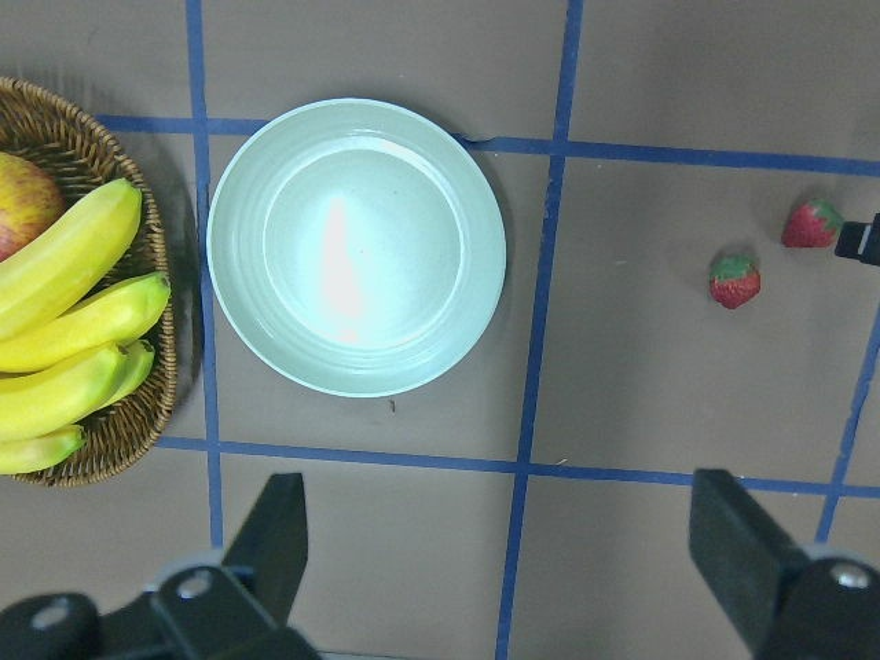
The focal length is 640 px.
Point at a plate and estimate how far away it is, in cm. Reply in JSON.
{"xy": [356, 248], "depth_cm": 44.1}
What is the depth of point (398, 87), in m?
0.41
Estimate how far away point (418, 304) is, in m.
0.45
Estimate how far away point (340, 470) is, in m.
0.50
